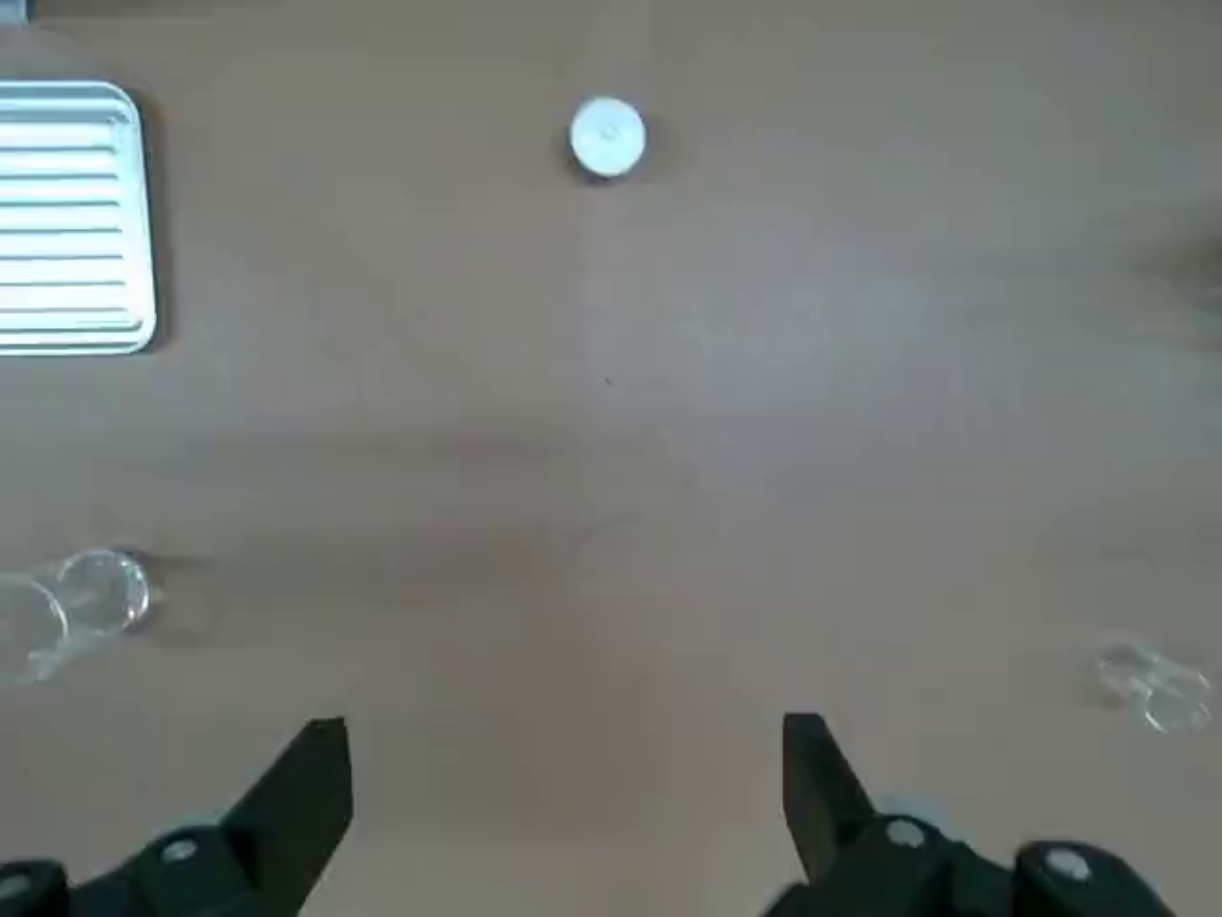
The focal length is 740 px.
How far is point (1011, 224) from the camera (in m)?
0.559
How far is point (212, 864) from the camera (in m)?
0.093
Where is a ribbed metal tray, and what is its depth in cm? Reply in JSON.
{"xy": [79, 295], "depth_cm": 56.6}
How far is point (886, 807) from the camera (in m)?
0.616
